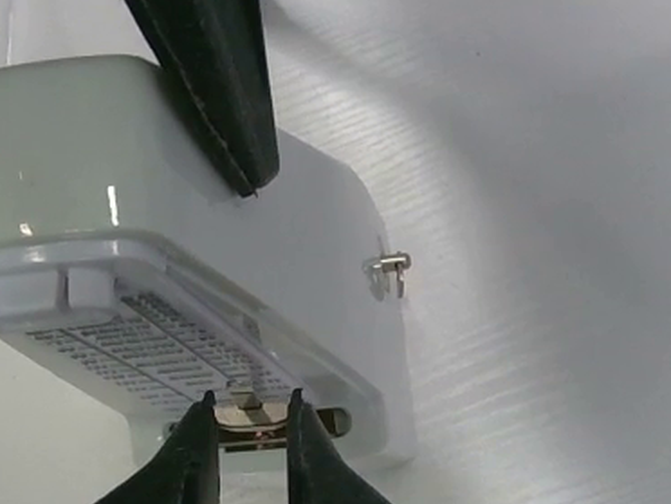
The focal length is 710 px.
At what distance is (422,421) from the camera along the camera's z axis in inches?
10.45

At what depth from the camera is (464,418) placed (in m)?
0.264

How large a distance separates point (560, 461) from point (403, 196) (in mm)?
116

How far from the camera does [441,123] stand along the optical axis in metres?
0.291

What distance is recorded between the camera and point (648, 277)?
0.884 feet

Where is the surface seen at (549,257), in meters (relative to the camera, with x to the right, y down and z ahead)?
(0.080, 0.003, 0.275)

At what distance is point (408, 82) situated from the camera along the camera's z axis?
29.7 centimetres

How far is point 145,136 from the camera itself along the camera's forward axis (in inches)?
3.57

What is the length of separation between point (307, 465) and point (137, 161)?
50mm

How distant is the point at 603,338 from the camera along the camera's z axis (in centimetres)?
26.6

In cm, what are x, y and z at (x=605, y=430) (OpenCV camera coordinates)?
(9.8, 6.5, 25.8)

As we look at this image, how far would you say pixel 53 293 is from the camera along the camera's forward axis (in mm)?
89

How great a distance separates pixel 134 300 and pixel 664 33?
10.30 inches

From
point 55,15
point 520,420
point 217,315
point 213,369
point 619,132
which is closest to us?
point 217,315

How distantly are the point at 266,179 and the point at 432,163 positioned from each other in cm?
18.3

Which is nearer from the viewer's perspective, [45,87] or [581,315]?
[45,87]

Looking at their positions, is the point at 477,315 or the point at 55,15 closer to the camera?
the point at 477,315

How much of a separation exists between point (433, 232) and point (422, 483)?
0.096 m

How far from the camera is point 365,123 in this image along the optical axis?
29.5 centimetres

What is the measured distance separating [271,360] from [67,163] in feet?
0.195

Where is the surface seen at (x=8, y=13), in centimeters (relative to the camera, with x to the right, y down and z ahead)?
(-15.0, -10.9, 32.6)

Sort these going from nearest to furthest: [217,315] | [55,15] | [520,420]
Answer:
1. [217,315]
2. [520,420]
3. [55,15]
